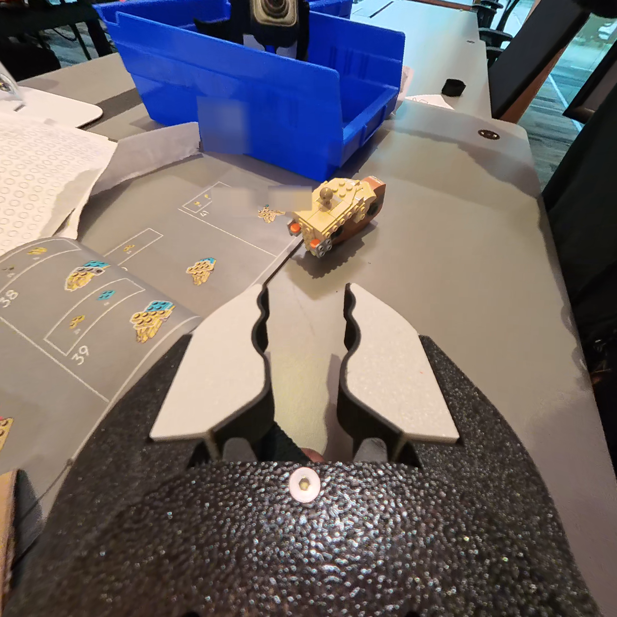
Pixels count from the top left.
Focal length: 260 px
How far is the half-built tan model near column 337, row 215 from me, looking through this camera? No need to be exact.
20cm
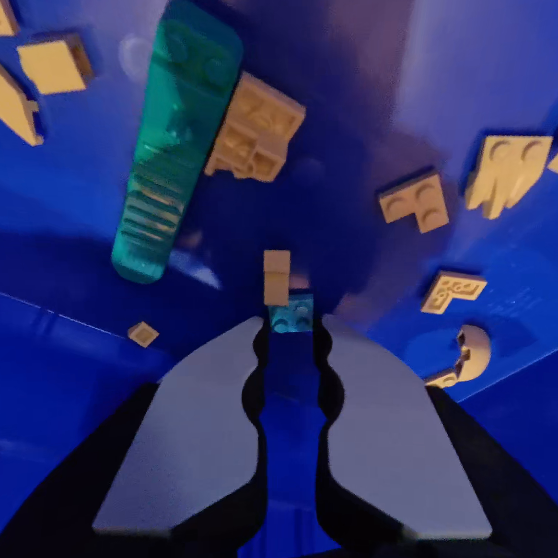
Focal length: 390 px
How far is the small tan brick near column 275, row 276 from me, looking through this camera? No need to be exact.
12cm
